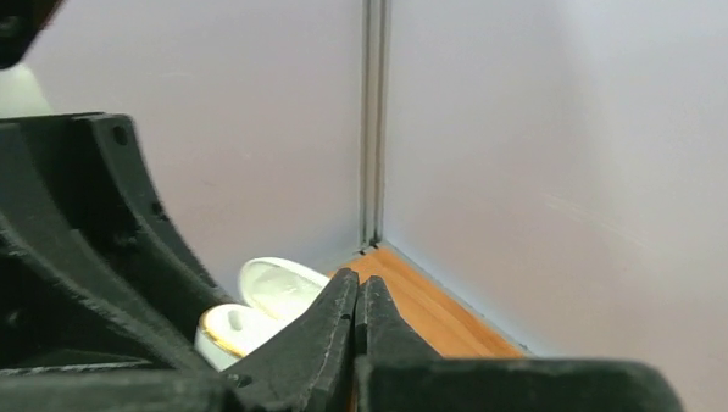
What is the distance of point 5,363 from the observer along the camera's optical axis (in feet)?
0.538

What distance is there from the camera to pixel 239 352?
16.0 cm

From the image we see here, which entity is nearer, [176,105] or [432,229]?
[176,105]

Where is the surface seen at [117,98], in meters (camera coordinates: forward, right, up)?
(0.610, -0.282, 0.124)

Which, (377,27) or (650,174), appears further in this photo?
(377,27)

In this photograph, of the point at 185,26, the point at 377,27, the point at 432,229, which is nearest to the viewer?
the point at 185,26

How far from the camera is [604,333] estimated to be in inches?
24.62

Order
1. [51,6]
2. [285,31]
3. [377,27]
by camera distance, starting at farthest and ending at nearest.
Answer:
1. [377,27]
2. [285,31]
3. [51,6]

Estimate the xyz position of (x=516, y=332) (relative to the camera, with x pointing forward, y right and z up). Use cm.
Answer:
(75.2, 22.3, -18.4)

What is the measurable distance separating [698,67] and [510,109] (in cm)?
21.7

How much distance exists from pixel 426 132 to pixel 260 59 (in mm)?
257

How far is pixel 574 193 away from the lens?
0.599m

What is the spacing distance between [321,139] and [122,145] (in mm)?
619

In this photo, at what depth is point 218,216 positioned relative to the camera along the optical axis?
76.6 centimetres

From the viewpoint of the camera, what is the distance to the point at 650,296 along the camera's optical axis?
55.9 centimetres

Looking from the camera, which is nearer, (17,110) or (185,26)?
(17,110)

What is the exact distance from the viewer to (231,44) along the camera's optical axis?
26.09 inches

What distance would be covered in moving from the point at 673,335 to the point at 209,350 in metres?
0.551

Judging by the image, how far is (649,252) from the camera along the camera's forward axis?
21.49 inches

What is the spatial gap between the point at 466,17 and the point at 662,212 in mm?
324

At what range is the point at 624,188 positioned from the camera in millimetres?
546

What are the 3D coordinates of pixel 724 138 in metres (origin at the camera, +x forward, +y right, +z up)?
(0.453, 0.321, 0.060)
